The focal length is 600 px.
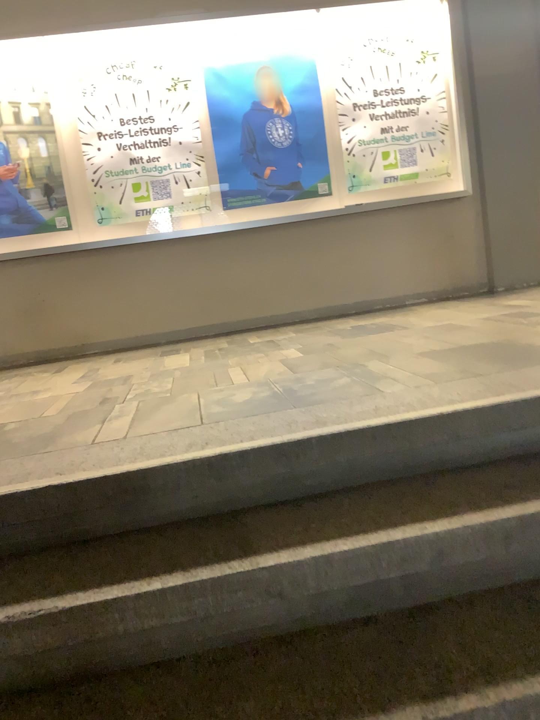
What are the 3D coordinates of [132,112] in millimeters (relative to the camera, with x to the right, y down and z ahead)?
(-976, -1713, 4281)

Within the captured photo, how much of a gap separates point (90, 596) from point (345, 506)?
0.59 metres

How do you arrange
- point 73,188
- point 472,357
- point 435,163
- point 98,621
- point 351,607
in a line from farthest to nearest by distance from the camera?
point 435,163 → point 73,188 → point 472,357 → point 351,607 → point 98,621

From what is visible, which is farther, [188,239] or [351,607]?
[188,239]

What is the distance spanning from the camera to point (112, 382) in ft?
9.36

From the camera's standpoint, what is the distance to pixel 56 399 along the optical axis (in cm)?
258

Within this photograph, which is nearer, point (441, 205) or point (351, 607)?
point (351, 607)

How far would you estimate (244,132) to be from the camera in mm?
4410

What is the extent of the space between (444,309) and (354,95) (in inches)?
70.8

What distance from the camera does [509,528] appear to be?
4.14 feet

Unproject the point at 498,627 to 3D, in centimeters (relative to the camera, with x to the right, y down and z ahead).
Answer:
(44, 53, 116)

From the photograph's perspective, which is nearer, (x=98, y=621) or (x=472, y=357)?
(x=98, y=621)

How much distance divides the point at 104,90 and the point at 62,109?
328mm

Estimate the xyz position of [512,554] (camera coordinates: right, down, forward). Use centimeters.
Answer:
(53, 44, 129)

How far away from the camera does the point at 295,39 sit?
4.38 metres

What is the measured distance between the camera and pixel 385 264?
469 cm

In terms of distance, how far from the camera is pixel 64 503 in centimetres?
142

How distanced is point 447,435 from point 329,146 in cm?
344

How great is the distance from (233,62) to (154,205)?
118cm

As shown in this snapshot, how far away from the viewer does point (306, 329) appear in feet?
13.6

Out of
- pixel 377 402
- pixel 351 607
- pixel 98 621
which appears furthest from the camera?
pixel 377 402

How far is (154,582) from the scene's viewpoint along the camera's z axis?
119 cm

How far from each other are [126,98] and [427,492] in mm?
3814
